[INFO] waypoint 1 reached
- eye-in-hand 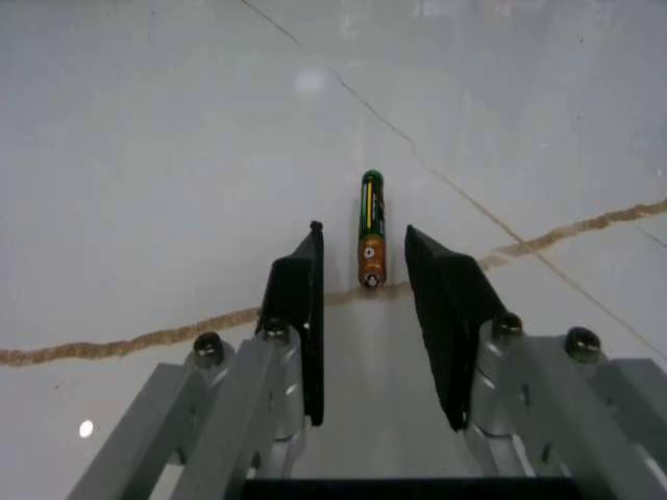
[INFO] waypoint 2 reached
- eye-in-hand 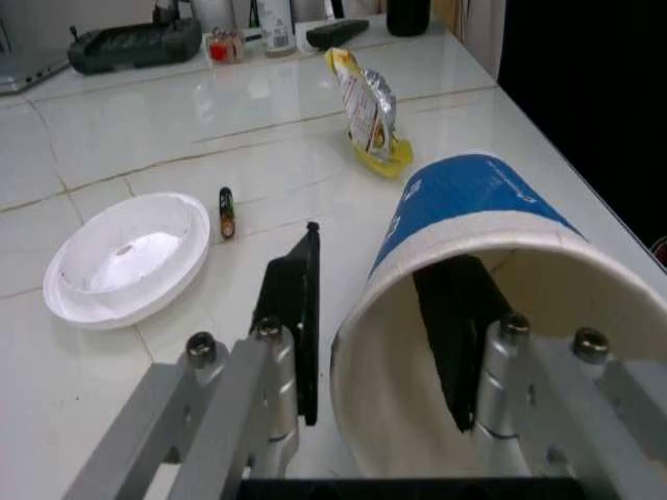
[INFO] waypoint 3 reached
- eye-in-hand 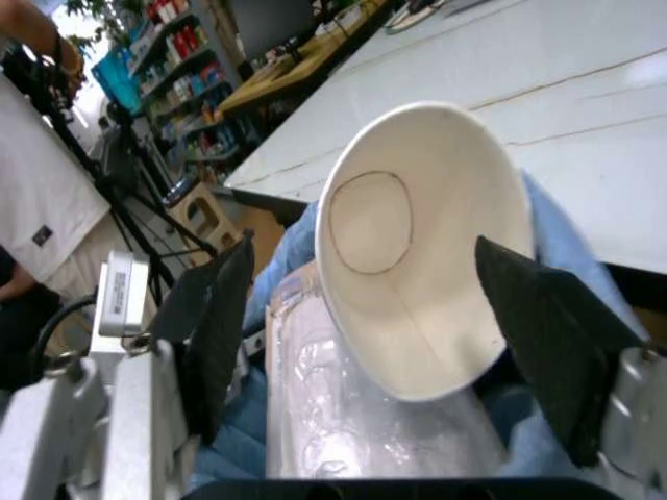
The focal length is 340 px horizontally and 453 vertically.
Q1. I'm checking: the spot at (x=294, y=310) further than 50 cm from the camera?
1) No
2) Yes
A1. 1

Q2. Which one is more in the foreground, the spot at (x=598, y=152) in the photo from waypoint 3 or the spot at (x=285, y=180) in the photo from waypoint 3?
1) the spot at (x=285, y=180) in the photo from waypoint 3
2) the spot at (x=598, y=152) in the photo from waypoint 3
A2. 2

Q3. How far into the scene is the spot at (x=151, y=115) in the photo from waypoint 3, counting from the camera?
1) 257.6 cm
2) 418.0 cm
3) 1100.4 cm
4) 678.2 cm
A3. 2

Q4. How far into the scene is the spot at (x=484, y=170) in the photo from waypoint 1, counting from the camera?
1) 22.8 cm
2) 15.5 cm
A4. 2

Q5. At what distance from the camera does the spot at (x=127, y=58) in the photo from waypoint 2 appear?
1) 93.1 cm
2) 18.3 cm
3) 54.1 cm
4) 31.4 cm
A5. 3

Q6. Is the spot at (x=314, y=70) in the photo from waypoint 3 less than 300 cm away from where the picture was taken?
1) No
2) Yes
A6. 2

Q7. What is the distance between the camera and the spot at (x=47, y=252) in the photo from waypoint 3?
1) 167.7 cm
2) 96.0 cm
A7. 2

